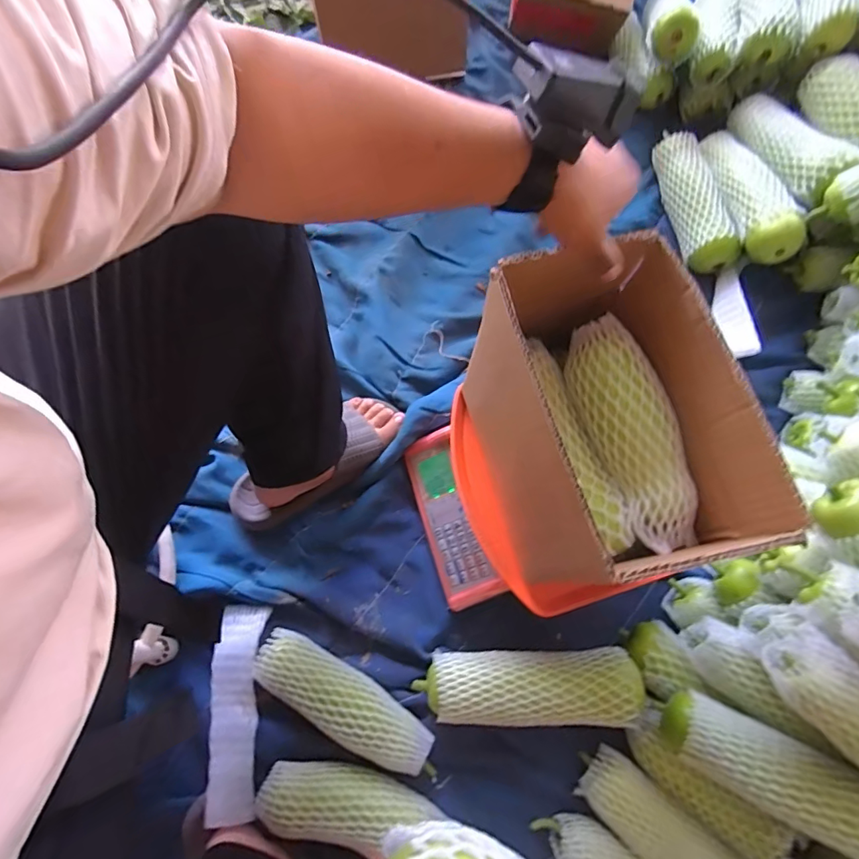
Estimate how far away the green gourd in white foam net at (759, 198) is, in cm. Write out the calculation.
Edges: (723, 131), (781, 263)
Physical size ≈ 21.7 cm
Apparent size = √((781 − 723)² + (263 − 131)²) = 144 px
Focal length ≈ 490 px
Distance = focal length × physical size ÷ apparent size = 490 × 21.7 ÷ 144 = 73.8 cm
